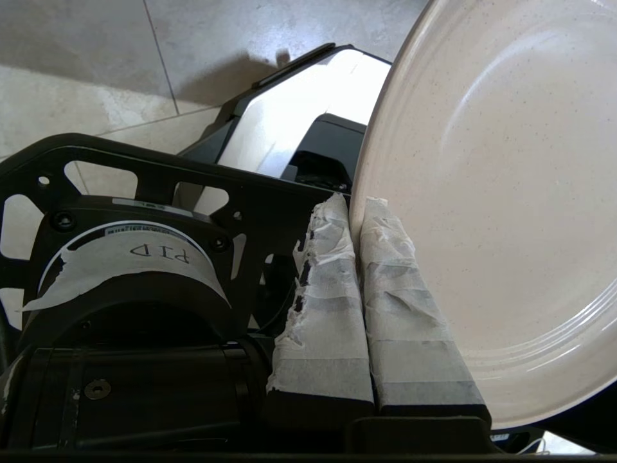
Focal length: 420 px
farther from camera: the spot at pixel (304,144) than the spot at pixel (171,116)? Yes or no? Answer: no
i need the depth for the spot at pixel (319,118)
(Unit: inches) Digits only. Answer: 22.6
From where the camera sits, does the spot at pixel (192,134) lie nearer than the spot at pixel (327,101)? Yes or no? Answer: no
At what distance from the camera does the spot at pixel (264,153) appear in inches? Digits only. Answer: 22.4
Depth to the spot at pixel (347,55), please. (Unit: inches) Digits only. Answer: 21.6
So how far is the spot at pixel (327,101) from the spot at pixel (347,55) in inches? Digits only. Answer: 2.5
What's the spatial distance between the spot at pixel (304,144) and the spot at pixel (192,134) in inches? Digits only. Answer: 11.0
